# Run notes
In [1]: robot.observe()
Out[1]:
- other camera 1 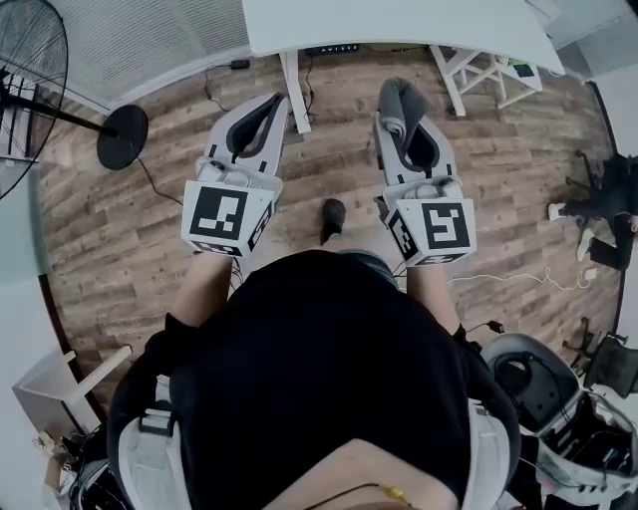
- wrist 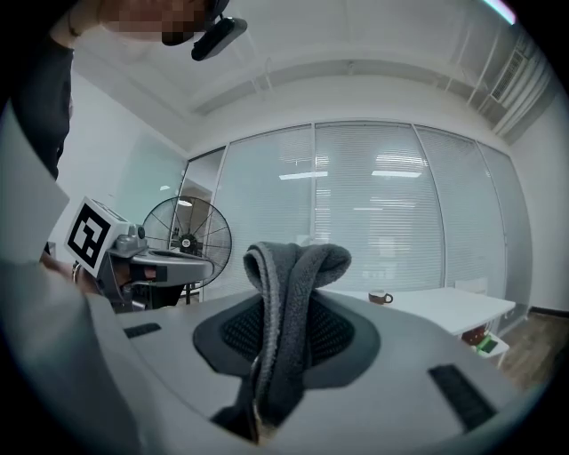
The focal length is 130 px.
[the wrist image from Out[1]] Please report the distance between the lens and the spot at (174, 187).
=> 155.3 centimeters
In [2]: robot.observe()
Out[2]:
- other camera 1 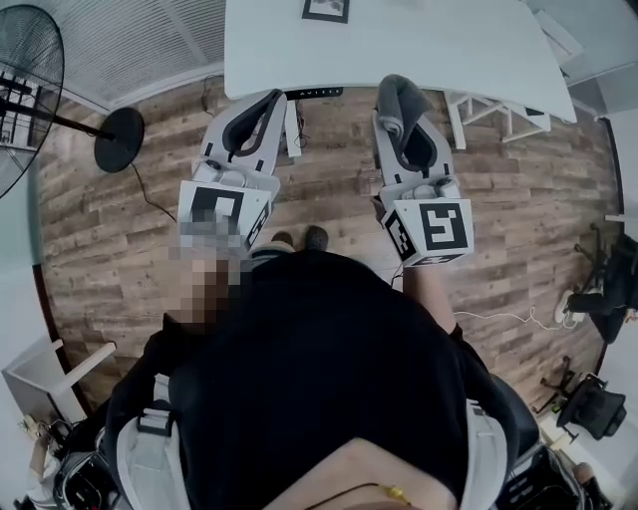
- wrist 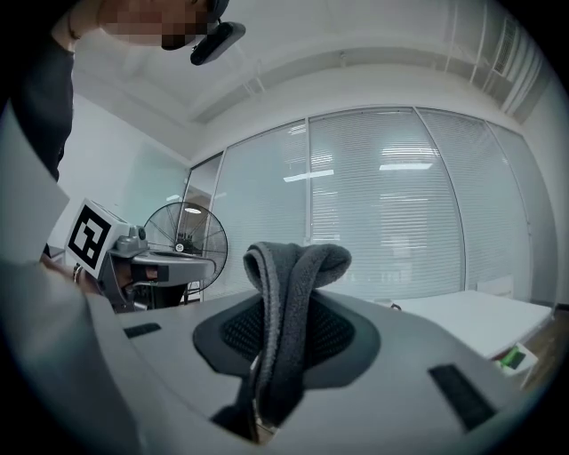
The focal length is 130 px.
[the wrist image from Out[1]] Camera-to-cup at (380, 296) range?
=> 51.7 centimeters
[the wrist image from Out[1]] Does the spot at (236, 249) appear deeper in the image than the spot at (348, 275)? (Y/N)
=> Y
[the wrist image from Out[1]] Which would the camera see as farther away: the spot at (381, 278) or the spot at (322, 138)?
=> The spot at (322, 138)
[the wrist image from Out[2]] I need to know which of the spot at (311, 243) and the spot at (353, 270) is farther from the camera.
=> The spot at (311, 243)
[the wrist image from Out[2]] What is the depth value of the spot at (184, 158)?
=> 173.8 centimeters
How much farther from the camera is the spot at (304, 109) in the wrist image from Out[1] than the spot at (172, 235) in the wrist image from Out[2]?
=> 35.5 centimeters
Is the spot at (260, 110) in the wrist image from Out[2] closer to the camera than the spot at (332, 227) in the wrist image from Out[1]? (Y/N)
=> N
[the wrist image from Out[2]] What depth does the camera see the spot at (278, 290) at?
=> 7.4 centimeters
